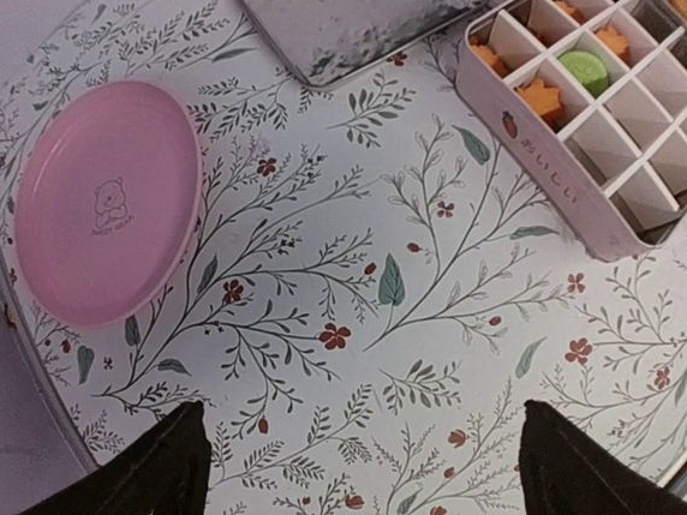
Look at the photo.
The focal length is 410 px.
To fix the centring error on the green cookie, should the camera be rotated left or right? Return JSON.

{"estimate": "right"}

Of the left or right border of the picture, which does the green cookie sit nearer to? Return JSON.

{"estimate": "right"}

